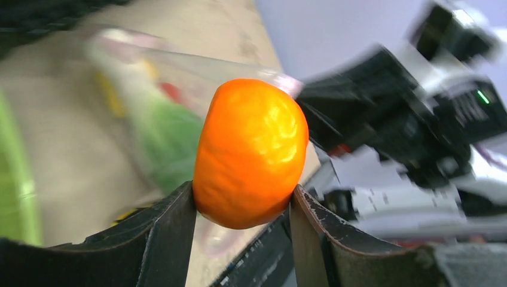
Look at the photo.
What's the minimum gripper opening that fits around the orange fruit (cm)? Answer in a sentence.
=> For the orange fruit, the width is 5.2 cm.
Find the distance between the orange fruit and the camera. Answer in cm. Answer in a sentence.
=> The orange fruit lies at roughly 11.7 cm from the camera.
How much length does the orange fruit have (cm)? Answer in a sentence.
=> The true length of the orange fruit, not its pixel size, is 7.5 cm.
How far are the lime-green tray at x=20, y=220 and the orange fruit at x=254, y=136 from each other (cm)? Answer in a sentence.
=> A string stretched from the lime-green tray at x=20, y=220 to the orange fruit at x=254, y=136 would measure 23.5 cm.
